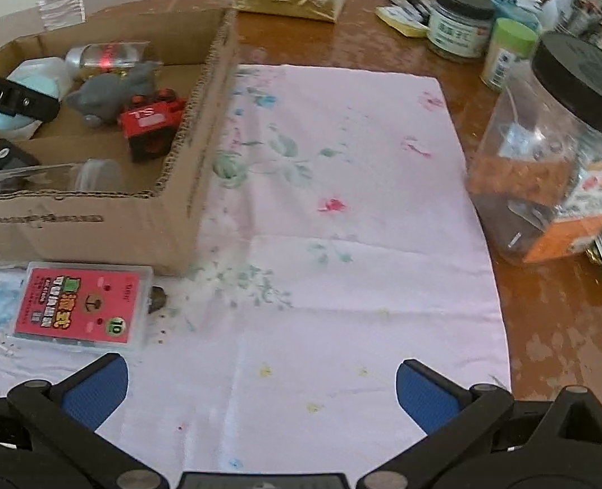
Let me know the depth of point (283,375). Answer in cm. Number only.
22.2
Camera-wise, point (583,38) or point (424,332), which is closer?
point (424,332)
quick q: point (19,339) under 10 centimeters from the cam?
No.
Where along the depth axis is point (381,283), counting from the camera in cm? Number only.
25.9
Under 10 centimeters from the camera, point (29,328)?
No.
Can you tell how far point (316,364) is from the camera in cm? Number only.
22.7
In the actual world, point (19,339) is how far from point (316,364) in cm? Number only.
19.1
